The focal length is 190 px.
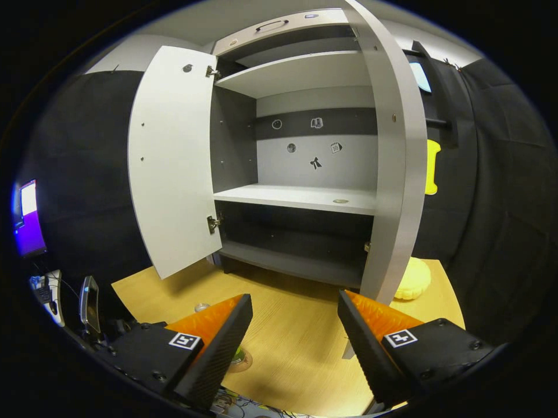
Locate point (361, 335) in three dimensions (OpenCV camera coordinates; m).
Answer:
(0.045, 0.081, 0.073)

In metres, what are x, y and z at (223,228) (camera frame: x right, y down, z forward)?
(-0.192, 0.075, 0.619)

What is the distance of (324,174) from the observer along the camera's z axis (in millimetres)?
600

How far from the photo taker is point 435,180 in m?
0.69

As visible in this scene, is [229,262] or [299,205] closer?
[299,205]

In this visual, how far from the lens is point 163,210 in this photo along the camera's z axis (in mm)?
409

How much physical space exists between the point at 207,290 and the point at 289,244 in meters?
0.35

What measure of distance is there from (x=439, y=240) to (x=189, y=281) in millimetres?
1247

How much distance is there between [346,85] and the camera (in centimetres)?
46.9

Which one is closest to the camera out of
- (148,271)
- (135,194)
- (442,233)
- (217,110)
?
(135,194)

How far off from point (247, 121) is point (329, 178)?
0.40 metres

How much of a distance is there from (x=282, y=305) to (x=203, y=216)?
1.247 ft

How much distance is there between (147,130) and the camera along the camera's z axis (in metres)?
0.33

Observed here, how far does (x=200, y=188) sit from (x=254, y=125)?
0.38 metres

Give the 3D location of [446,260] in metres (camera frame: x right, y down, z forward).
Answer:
(0.984, 0.346, 0.727)

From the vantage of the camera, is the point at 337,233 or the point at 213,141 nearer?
the point at 213,141

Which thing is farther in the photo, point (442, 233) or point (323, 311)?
point (442, 233)

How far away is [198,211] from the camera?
0.51 metres

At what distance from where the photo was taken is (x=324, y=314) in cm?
43.0

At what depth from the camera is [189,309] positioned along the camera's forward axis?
17.79 inches

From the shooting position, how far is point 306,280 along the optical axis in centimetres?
59.4

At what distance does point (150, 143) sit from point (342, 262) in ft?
2.10

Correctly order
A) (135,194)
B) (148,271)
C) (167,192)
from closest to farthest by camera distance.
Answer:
(135,194) < (167,192) < (148,271)
